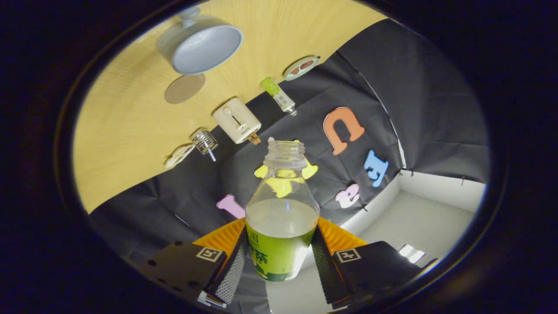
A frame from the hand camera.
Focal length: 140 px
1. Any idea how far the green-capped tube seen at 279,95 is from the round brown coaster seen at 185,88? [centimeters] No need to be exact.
34 centimeters
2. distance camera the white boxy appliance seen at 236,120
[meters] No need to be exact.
0.45 meters
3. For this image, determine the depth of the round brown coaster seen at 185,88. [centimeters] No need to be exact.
24 centimeters
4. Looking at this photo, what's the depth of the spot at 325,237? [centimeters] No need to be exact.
9 centimeters
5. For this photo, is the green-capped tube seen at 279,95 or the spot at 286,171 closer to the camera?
the spot at 286,171
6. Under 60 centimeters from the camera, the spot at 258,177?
no
